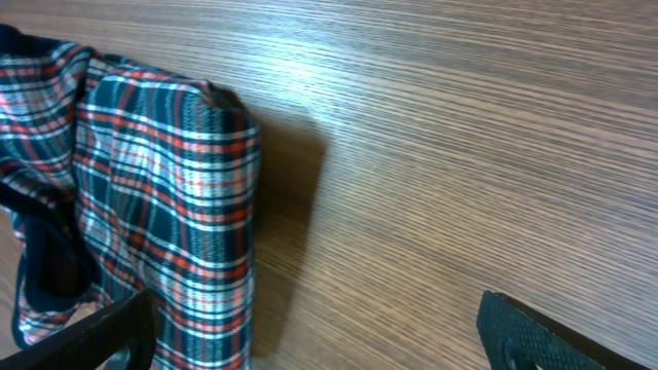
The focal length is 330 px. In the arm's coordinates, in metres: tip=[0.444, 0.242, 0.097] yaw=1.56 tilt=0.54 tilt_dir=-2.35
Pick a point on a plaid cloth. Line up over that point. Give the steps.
Plaid cloth: at (131, 145)
Where the gripper would land: (399, 234)
Error right in the image ≈ -0.173 m
Error up in the image ≈ 0.053 m
Image right, in the arm's axes = (cos(yaw), sin(yaw)) = (cos(1.56), sin(1.56)) = (0.011, 1.000)
Image up, in the arm's axes = (-sin(yaw), cos(yaw)) = (-1.000, 0.011)
Move = error right × image right + error up × image up = -0.173 × (0.011, 1.000) + 0.053 × (-1.000, 0.011) = (-0.055, -0.172) m
New position = tip + move = (0.444, 0.242) + (-0.055, -0.172) = (0.389, 0.070) m
Distance to move = √((-0.055)² + (-0.172)²) = 0.181 m
Lined up to begin with (within 0.02 m)? 0.181 ≥ 0.02, so no
